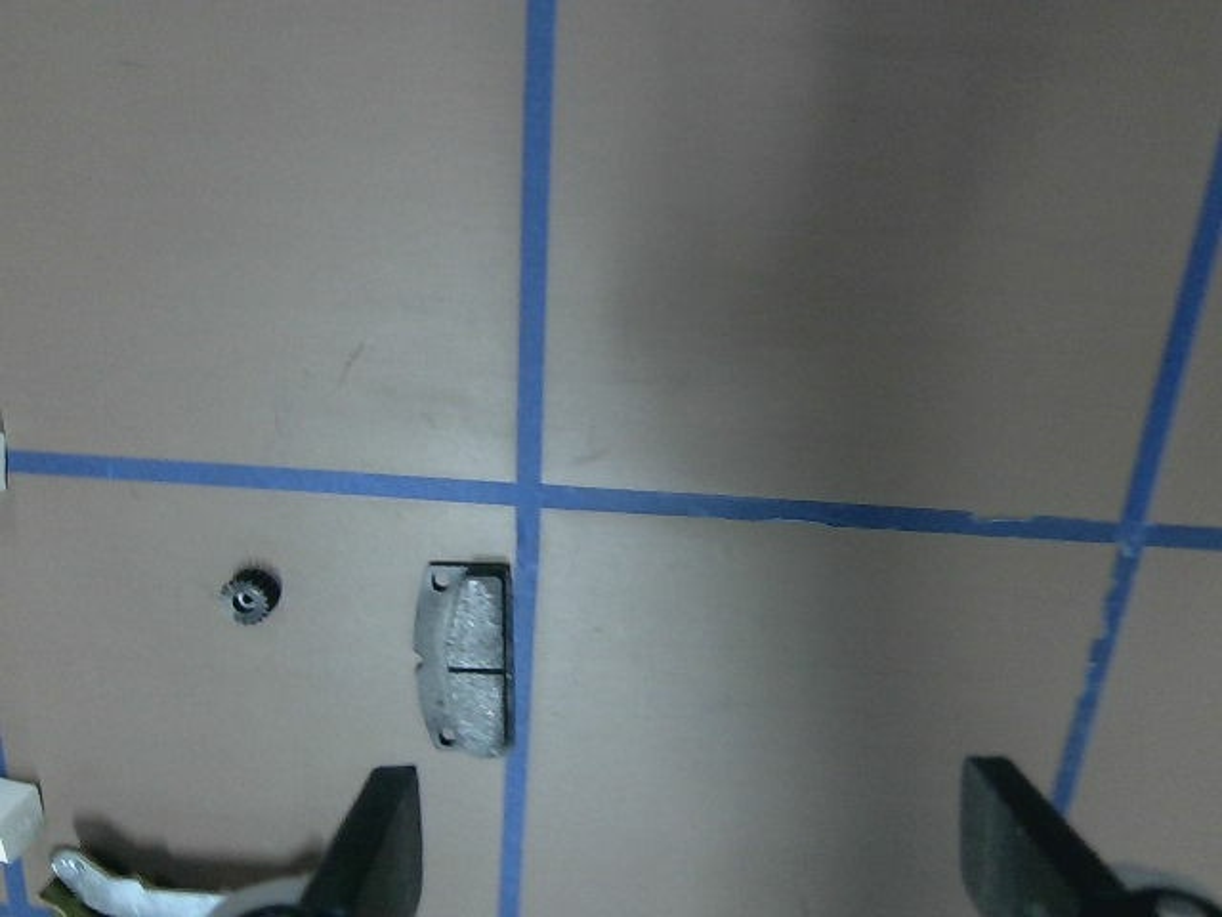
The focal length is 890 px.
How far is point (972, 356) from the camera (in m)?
0.331
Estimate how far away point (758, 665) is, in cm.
37.4
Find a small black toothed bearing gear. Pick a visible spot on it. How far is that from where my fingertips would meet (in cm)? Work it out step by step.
Where the fingertips would meet: pixel (684, 779), depth ≈ 16.0 cm
Small black toothed bearing gear: pixel (252, 593), depth ≈ 36.1 cm
Forward = object depth - fingertip depth = 36.1 - 16.0 = 20.1 cm
Right of the fingertips ≈ -16.0 cm
Down from the fingertips ≈ -0.4 cm
Total distance = sqrt(forward^2 + right^2 + down^2) = sqrt(20.1^2 + (-16.0)^2 + (-0.4)^2) = 25.7 cm
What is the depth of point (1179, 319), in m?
0.324
